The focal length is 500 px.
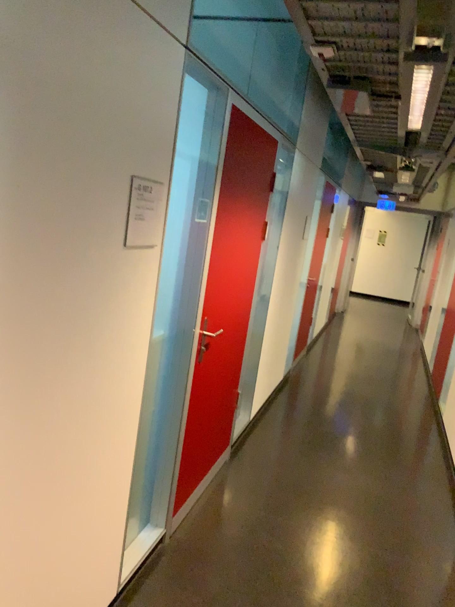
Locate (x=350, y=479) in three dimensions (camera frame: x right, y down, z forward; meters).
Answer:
(0.84, 1.23, 3.41)

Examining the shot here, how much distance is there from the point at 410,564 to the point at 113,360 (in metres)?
2.00

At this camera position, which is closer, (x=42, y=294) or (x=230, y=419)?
(x=42, y=294)

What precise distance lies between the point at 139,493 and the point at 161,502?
30cm

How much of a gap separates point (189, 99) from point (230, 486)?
2.21m

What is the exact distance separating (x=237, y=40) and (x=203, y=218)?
2.00 meters

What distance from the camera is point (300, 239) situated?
458cm

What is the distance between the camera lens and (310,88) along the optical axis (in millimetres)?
3840

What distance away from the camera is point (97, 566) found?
182 cm

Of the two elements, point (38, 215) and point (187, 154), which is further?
point (187, 154)

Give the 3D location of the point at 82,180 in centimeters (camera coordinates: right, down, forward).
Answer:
(-37, -30, 129)

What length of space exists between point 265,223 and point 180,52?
6.05ft

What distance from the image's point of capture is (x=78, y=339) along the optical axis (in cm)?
142

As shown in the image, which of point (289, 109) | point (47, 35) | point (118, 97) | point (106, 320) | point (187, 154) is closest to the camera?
point (47, 35)

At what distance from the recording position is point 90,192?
4.36 ft

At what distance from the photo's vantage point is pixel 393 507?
3127 mm

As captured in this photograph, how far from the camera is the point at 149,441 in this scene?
2.31 m

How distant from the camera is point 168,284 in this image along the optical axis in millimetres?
2252

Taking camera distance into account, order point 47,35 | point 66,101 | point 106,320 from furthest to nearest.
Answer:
1. point 106,320
2. point 66,101
3. point 47,35

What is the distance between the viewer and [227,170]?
236cm

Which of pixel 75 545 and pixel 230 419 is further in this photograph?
pixel 230 419

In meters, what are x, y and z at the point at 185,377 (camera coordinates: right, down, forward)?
(-0.20, 0.38, 2.42)

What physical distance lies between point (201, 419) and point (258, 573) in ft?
2.58
